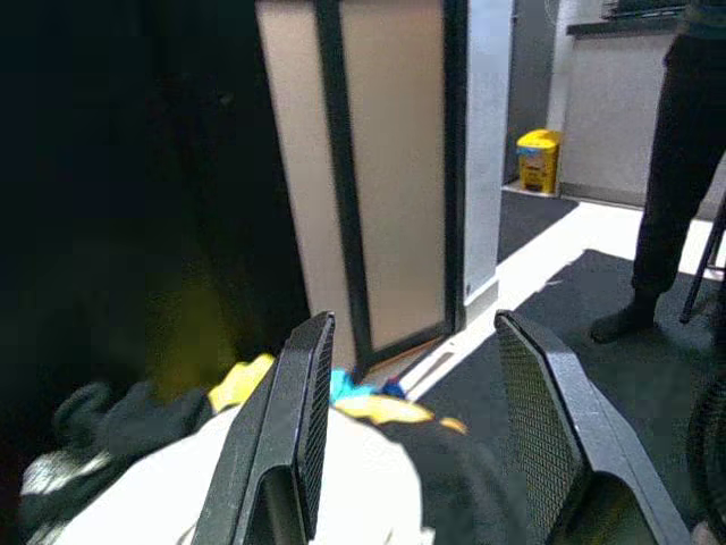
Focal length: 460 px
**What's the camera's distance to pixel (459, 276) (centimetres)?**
Somewhere near 127.9 centimetres.

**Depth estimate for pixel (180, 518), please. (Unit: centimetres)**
It's roughly 27.6 centimetres from the lens.

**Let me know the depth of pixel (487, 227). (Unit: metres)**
Approximately 1.311 metres.

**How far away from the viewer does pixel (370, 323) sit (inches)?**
Maybe 46.1 inches.

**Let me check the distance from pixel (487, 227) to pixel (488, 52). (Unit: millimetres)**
The distance is about 458 millimetres.

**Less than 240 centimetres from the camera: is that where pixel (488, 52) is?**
Yes

